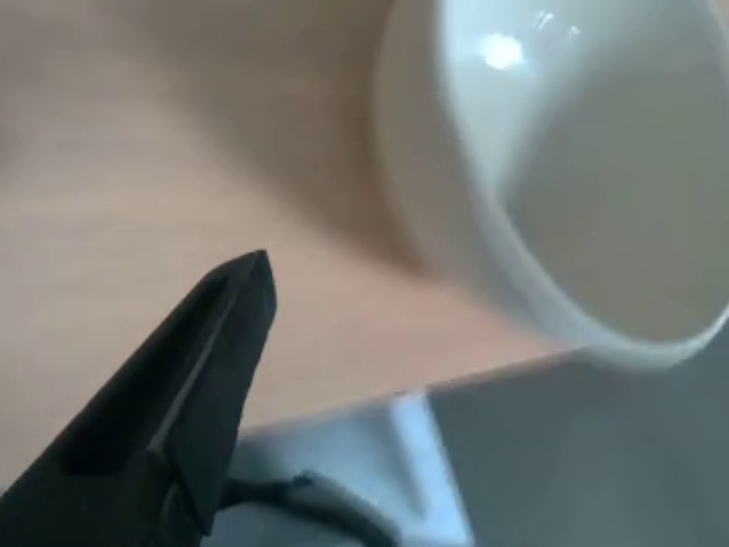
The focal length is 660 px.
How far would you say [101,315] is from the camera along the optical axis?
144mm

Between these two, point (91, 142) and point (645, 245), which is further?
point (645, 245)

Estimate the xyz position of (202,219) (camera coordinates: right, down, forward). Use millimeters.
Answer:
(-36, -12, 161)

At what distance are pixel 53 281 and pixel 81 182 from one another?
0.072 feet

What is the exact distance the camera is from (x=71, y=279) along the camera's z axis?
14.3 centimetres

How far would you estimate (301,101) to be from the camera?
18.3cm

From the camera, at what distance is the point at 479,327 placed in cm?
20.2

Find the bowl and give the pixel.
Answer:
(586,152)

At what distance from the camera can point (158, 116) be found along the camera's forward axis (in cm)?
16.0

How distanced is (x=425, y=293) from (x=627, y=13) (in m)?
0.119

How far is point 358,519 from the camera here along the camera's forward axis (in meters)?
1.033

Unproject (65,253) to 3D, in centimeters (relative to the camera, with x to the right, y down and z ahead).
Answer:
(-5.9, -0.4, 14.3)

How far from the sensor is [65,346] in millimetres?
139

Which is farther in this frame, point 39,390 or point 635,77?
point 635,77

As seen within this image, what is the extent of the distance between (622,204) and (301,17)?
4.78 inches

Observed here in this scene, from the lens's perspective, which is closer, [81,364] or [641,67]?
[81,364]

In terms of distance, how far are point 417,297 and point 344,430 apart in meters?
0.872

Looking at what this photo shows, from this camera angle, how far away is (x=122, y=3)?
0.162 meters
